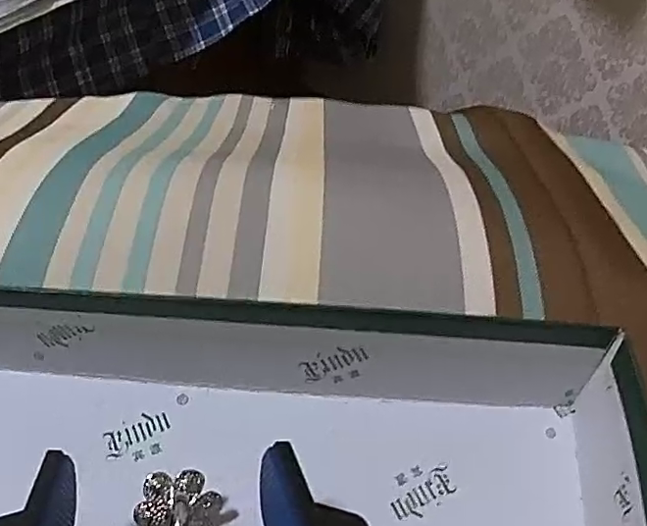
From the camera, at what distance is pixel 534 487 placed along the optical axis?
5.91 inches

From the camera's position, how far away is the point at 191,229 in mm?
193

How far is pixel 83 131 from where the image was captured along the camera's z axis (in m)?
0.258

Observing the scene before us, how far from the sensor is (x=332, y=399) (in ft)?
0.536

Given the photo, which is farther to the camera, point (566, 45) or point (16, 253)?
point (566, 45)

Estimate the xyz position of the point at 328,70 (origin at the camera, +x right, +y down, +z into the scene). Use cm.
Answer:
(2.1, -33.2, 101.2)

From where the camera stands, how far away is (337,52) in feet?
2.853

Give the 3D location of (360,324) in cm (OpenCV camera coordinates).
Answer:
(0.9, 1.5, 14.7)

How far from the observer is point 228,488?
5.64 inches

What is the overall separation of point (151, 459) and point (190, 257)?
0.218 ft

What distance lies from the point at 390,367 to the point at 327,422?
0.074ft

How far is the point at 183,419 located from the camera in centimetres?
15.5

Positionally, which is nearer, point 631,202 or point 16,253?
point 16,253

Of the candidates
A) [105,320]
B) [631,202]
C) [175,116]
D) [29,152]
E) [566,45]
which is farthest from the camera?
[566,45]

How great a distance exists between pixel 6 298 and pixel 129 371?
4.0 centimetres

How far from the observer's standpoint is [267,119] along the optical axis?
0.931ft

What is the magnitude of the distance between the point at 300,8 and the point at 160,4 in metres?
0.198

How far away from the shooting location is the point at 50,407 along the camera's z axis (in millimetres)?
153

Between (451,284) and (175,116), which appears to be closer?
(451,284)

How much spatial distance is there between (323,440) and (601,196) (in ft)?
0.579

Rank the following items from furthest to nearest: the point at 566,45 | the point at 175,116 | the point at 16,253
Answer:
the point at 566,45, the point at 175,116, the point at 16,253

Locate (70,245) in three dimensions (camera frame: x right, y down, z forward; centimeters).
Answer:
(-8.2, -0.6, 18.5)

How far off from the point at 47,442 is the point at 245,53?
0.670m
